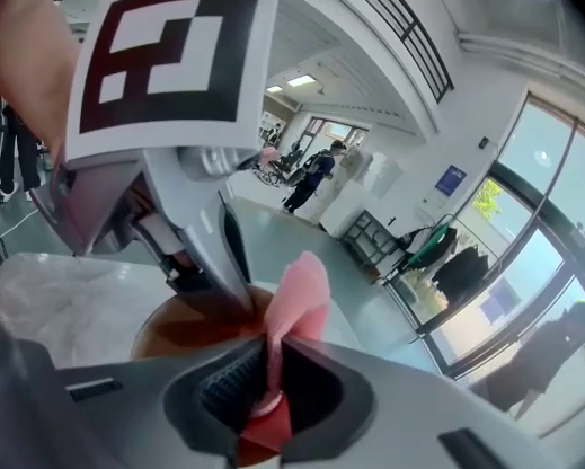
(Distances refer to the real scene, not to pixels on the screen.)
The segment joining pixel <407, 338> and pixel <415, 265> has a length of 0.98 m.
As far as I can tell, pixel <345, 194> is 3.03 m from the camera.
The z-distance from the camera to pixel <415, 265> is 1.96 m.
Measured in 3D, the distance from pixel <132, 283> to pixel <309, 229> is 2.64 m.
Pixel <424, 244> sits 1.97 m from the camera.
